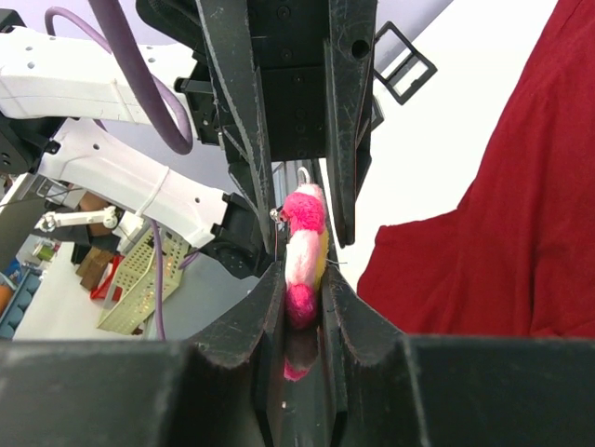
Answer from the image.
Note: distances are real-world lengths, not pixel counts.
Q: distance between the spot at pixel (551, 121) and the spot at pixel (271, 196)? Around 321 mm.
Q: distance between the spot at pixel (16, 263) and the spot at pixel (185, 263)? Around 2203 mm.
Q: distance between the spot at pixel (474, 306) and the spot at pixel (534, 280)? Around 52 mm.
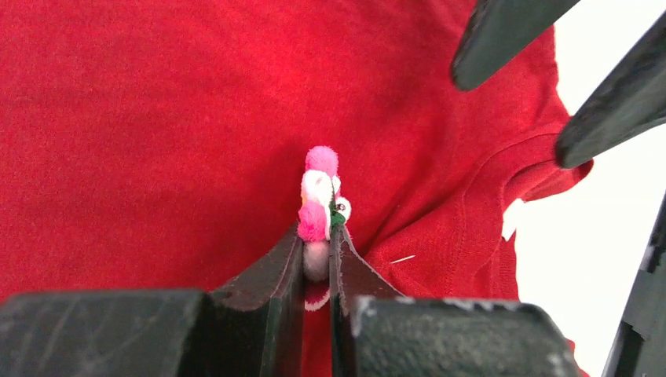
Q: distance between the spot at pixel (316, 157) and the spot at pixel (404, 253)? Around 69 mm.
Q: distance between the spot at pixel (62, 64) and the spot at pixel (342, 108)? Around 125 mm.
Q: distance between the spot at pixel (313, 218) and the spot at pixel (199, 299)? Around 87 mm.
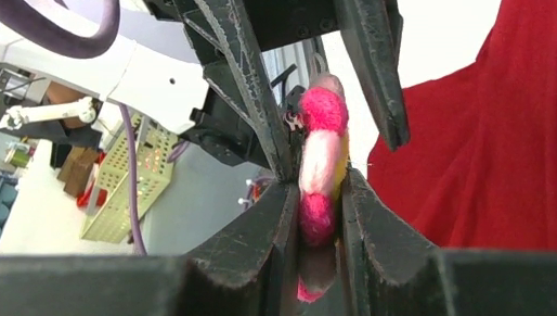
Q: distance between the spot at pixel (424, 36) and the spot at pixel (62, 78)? Around 353 mm.
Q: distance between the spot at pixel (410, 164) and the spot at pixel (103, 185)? Around 897 mm.
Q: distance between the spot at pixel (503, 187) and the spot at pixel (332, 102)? Around 246 mm.
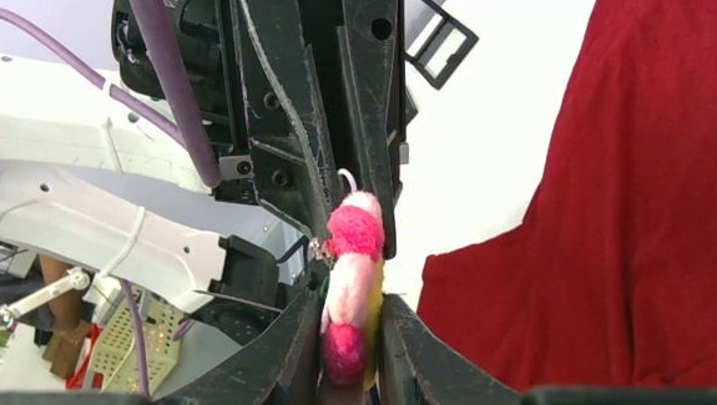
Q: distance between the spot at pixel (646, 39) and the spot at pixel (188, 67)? Around 312 mm.
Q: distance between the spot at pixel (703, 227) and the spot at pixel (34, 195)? Around 457 mm.
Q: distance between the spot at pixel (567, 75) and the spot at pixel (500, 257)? Around 162 mm.
